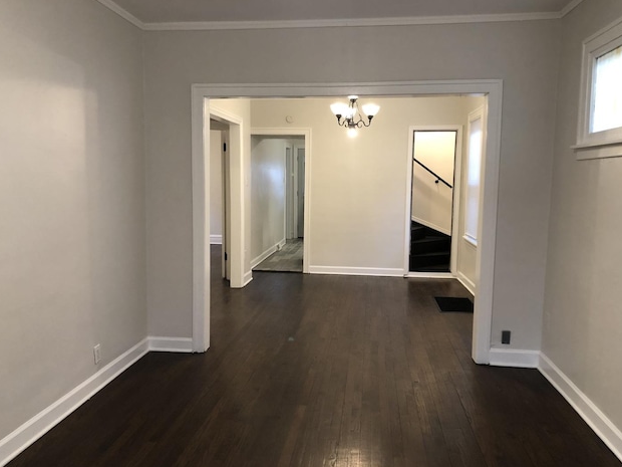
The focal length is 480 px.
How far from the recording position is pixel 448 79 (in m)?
3.56

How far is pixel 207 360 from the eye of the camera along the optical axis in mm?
3811

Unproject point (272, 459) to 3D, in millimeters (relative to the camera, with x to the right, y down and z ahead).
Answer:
(-196, 1145, 2454)

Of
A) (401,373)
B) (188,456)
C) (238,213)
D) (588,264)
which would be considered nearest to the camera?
(188,456)

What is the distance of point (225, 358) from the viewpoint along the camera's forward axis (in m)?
3.86

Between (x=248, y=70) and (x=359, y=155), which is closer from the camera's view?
(x=248, y=70)

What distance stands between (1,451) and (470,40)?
3814 millimetres

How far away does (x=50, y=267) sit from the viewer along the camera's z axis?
272 centimetres

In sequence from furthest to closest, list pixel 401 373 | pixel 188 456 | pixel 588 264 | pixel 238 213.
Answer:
1. pixel 238 213
2. pixel 401 373
3. pixel 588 264
4. pixel 188 456

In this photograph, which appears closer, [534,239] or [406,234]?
[534,239]

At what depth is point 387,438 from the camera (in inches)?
105

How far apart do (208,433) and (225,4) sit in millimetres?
2735

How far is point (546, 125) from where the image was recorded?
3531mm

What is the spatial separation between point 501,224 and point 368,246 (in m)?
3.61

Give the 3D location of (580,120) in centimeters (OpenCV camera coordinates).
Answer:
(173, -73, 311)

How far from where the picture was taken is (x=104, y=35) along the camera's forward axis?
128 inches

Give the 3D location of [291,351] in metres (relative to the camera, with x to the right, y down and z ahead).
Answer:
(-0.16, 0.97, 4.01)

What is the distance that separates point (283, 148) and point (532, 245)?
6711 millimetres

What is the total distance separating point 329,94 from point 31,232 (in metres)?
2.24

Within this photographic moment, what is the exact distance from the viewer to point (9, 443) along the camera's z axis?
2.42m

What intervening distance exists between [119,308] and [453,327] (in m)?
3.03

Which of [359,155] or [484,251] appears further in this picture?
[359,155]

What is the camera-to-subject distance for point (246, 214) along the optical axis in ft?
21.2
